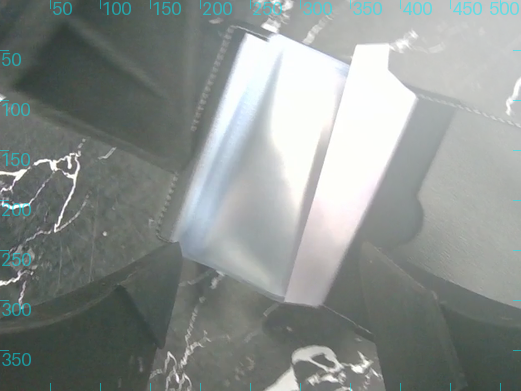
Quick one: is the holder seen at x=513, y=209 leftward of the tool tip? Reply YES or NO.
NO
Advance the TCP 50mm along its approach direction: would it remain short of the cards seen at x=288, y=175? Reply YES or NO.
NO
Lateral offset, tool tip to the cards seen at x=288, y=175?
8mm right
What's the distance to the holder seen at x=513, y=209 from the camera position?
148mm
